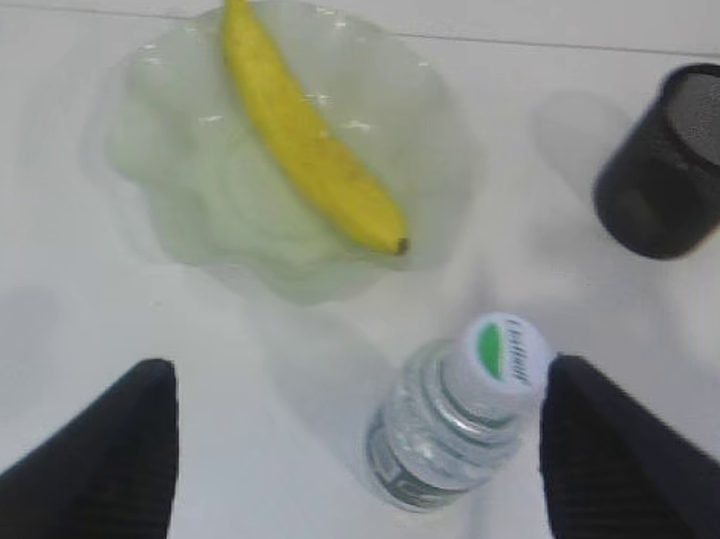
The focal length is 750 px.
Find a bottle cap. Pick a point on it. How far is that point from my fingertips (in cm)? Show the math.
Where the fingertips would meet: at (360, 410), depth ≈ 12.0 cm
Bottle cap: at (496, 371), depth ≈ 26.5 cm
Forward = object depth − fingertip depth = 26.5 − 12.0 = 14.5 cm
Right of the fingertips ≈ 5.0 cm
Down from the fingertips ≈ 2.4 cm
Total distance = √(forward² + right² + down²) = √(14.5² + 5.0² + 2.4²) = 15.5 cm
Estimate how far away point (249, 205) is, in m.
0.49
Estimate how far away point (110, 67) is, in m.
0.53
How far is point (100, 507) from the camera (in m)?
0.09
